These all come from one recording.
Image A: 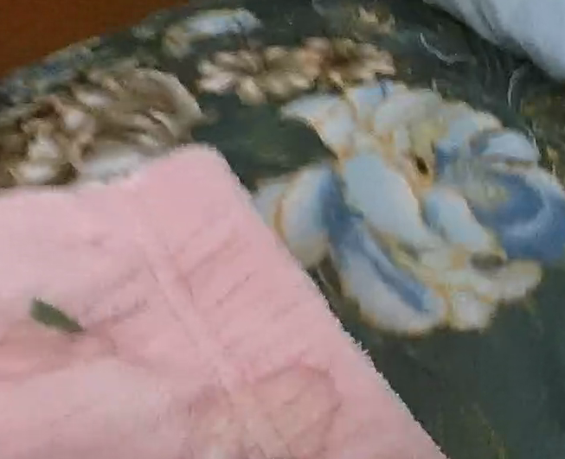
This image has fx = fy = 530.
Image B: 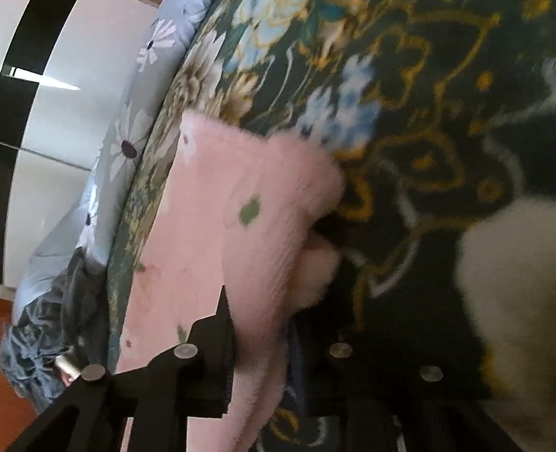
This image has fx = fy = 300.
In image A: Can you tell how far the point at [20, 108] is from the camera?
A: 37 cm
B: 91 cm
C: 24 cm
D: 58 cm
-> A
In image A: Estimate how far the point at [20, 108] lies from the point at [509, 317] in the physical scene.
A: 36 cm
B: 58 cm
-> A
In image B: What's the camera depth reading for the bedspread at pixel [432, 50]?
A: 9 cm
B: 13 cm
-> A
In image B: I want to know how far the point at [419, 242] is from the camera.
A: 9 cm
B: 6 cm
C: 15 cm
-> A
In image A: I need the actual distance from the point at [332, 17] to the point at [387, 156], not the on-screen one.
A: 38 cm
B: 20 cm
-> B
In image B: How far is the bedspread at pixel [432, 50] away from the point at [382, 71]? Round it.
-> 3 cm.
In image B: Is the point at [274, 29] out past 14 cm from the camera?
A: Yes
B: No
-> A
